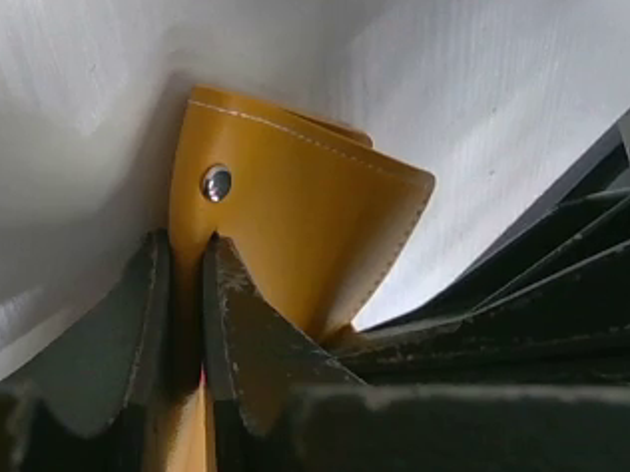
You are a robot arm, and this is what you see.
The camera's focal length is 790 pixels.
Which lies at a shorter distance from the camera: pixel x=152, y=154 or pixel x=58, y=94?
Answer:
It's pixel x=58, y=94.
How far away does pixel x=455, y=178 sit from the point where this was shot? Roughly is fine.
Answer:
Roughly 26 cm.
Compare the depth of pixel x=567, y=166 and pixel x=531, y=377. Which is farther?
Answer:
Probably pixel x=567, y=166.
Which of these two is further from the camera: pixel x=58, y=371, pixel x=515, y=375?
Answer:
That's pixel x=515, y=375.
